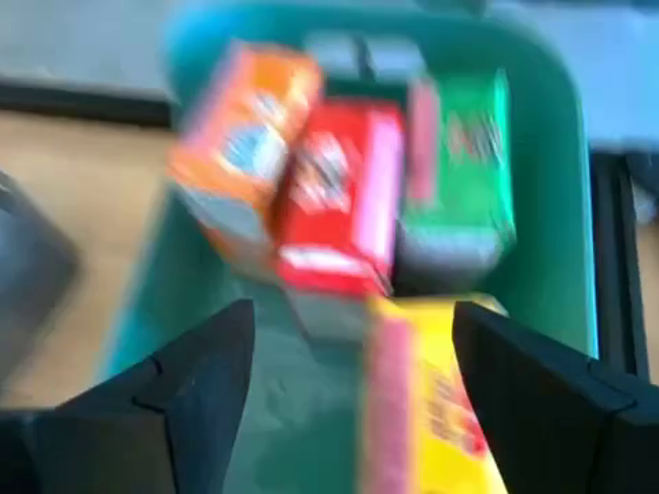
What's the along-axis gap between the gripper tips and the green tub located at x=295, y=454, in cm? 8.8 centimetres ahead.
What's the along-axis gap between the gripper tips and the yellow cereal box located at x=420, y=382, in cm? 2.1 centimetres ahead.
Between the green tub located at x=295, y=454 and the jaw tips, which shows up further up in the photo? The jaw tips are further up in the photo.
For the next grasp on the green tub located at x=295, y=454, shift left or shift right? Pretty sure it's left.
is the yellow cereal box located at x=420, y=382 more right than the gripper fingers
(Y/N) Y
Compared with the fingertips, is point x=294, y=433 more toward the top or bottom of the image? Point x=294, y=433 is nearer the bottom of the image than the fingertips.
